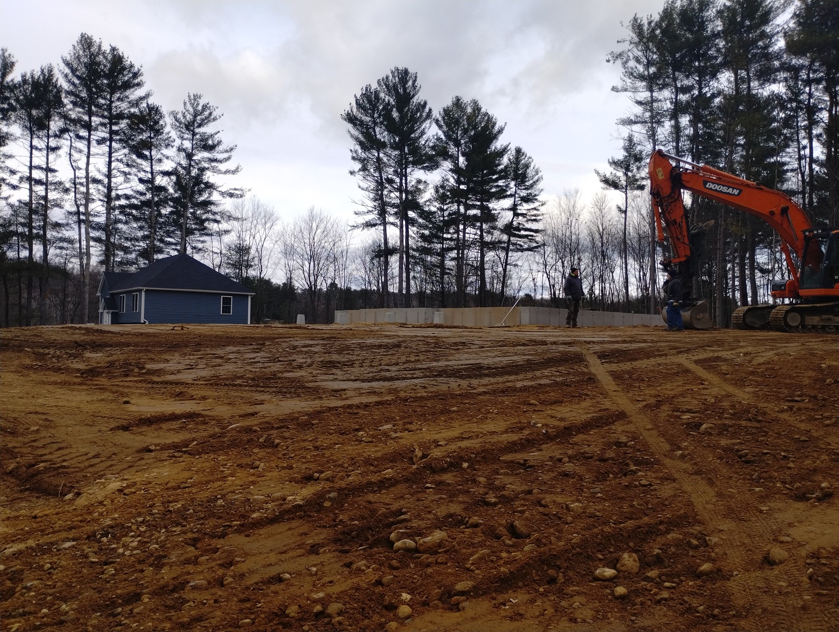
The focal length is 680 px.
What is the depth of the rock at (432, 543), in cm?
397.5
